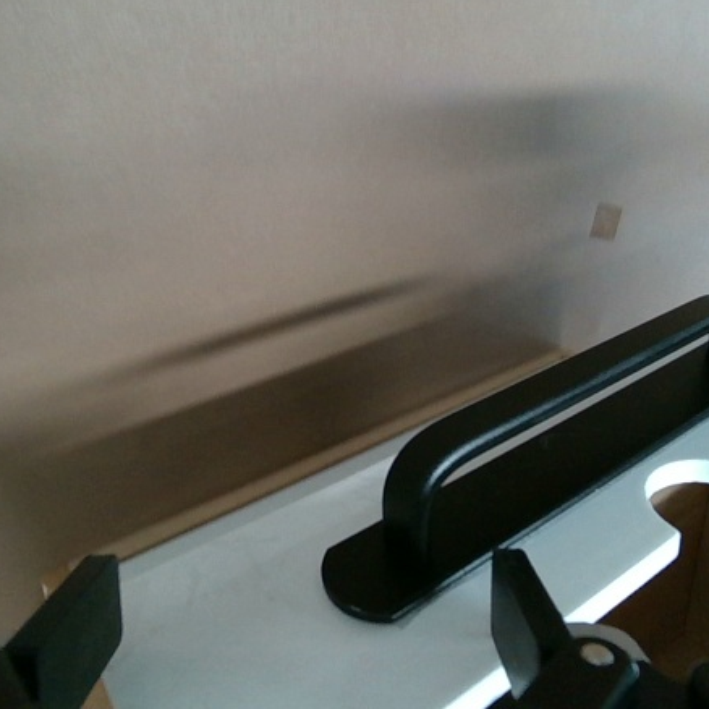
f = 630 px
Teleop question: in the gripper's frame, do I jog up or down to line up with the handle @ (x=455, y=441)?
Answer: Up.
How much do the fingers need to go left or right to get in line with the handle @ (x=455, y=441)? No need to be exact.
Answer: 4 cm to the right.
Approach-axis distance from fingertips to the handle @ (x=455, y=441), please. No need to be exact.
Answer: Approx. 2 cm.
